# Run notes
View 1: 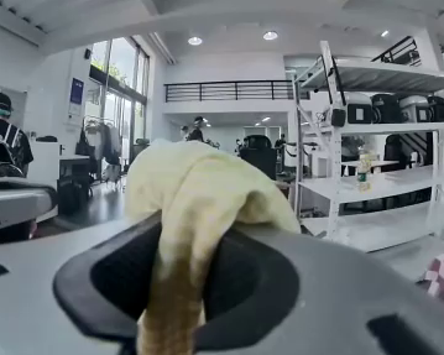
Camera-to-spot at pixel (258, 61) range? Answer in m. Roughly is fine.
6.6 metres, roughly.
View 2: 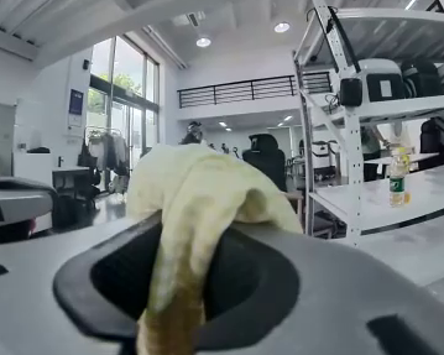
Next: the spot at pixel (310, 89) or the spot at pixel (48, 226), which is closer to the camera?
That's the spot at pixel (48, 226).
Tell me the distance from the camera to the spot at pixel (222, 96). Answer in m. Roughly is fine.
Its depth is about 6.7 metres.
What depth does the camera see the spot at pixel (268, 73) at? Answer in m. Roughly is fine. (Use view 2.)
That's 6.3 metres.
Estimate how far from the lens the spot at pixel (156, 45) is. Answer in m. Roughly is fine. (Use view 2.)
I'd say 5.0 metres.
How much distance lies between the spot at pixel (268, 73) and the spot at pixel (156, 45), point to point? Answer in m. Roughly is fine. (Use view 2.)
Best guess: 4.3 metres.
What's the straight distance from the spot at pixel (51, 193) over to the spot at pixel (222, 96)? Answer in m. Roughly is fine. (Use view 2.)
It comes to 7.2 metres.
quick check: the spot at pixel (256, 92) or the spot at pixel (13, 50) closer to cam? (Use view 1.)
I'd say the spot at pixel (13, 50).
